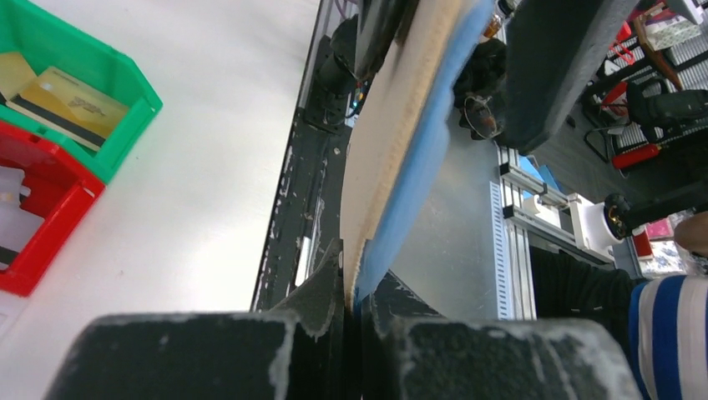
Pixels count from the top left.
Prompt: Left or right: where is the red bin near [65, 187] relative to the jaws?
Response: Left.

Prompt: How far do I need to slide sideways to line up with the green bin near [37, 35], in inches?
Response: Left by 12.6 in.

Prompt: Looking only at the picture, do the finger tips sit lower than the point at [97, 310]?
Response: No.

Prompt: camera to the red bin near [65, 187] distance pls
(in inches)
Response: 14.2 in.

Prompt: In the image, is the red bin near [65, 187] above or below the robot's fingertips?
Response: Above.

